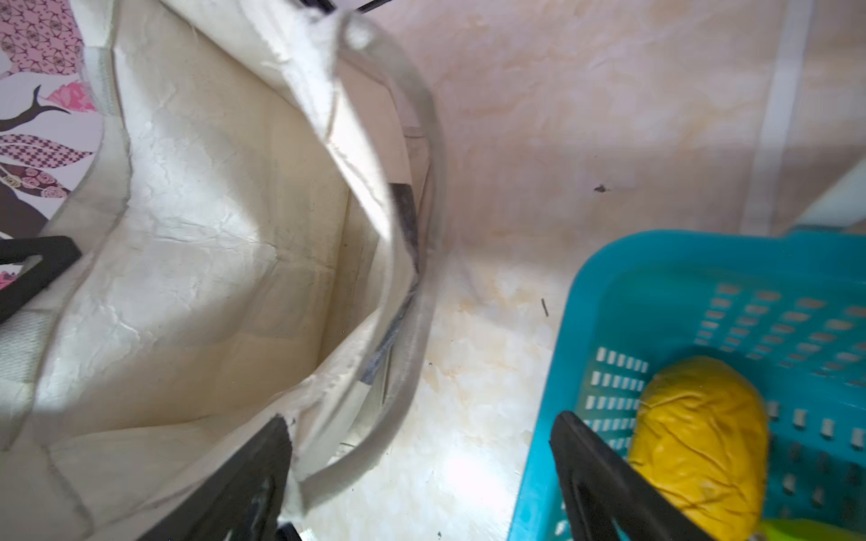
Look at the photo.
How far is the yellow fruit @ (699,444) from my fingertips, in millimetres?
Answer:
about 136 millimetres
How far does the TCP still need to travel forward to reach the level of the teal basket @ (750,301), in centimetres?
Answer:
about 4 centimetres
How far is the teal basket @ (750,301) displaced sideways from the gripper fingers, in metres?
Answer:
right 0.13 metres
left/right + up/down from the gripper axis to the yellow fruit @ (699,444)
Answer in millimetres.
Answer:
right 127 millimetres; down 44 millimetres
